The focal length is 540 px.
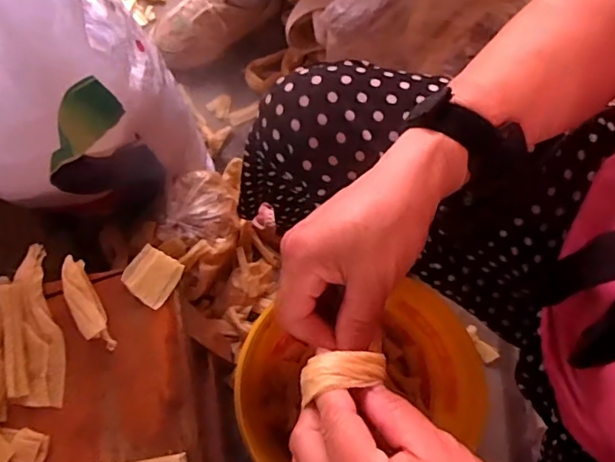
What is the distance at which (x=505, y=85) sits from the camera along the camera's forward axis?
299 millimetres

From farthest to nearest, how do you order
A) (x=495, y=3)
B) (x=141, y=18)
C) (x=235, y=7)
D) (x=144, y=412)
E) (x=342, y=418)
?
(x=141, y=18) → (x=235, y=7) → (x=495, y=3) → (x=144, y=412) → (x=342, y=418)

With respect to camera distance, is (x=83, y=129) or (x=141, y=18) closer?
(x=83, y=129)

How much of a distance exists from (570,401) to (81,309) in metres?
0.34

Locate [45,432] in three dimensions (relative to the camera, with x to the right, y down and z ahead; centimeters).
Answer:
(-17.7, 13.6, 36.4)

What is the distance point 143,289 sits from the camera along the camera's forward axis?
1.270ft

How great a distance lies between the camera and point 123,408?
14.38 inches

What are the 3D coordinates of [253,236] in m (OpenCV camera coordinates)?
(-0.082, 0.008, 0.815)

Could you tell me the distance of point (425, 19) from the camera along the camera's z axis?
2.328 ft

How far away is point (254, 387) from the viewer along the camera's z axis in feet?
2.19

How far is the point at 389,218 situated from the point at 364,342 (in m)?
0.07

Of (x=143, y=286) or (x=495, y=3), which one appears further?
(x=495, y=3)

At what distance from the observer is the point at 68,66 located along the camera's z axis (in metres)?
0.49

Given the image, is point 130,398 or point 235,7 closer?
point 130,398

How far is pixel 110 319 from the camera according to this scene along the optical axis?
1.247ft

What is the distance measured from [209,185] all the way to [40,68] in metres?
0.36

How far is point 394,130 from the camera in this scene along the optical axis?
15.09 inches

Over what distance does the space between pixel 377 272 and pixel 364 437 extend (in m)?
0.08

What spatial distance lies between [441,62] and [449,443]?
22.92 inches

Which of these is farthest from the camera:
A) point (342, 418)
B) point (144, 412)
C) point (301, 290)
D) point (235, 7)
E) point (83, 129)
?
point (235, 7)

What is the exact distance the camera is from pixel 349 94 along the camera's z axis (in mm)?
388

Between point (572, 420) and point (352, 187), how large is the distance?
22.4 centimetres

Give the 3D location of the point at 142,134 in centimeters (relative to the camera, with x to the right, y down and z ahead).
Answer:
(-20.2, -11.8, 66.0)
